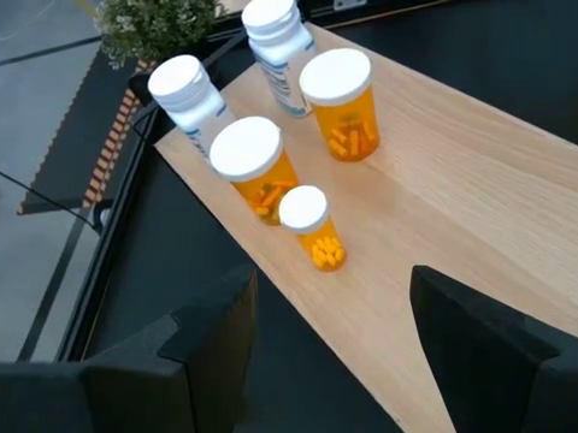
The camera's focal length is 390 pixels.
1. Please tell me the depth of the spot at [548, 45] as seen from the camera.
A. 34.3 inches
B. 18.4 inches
B. 18.4 inches
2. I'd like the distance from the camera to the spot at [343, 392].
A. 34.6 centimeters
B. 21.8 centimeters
A. 34.6 centimeters
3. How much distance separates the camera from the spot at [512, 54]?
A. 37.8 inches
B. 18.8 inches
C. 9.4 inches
B. 18.8 inches
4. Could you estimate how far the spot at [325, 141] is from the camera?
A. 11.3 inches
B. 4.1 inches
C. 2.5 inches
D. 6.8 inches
A. 11.3 inches
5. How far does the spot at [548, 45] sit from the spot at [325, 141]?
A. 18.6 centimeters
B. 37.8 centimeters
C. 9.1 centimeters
B. 37.8 centimeters
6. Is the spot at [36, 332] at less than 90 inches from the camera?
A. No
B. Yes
B. Yes
